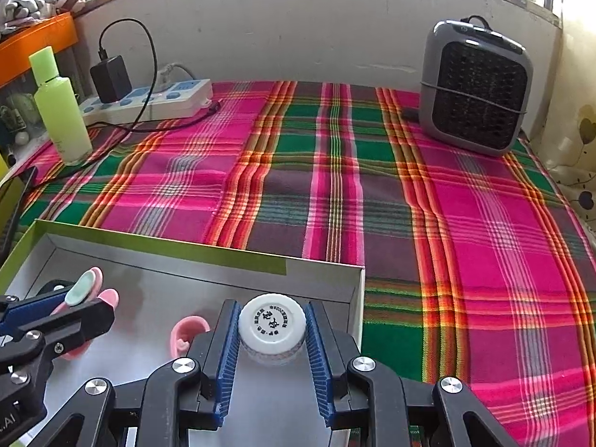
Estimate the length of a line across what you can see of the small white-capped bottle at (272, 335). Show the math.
True size ≈ 2.7 cm
Opposite edges: (272, 293), (272, 361)
Size in the image = 361 − 293 = 68 px
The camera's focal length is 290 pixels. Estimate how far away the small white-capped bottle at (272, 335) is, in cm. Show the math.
Depth = focal length × true size ÷ size in the image = 290 × 2.7 ÷ 68 = 11.5 cm
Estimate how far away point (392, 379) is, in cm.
7.0
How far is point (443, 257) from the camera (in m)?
0.169
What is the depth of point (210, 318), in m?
0.158
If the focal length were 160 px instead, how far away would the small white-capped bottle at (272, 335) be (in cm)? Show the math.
Depth = focal length × true size ÷ size in the image = 160 × 2.7 ÷ 68 = 6.4 cm
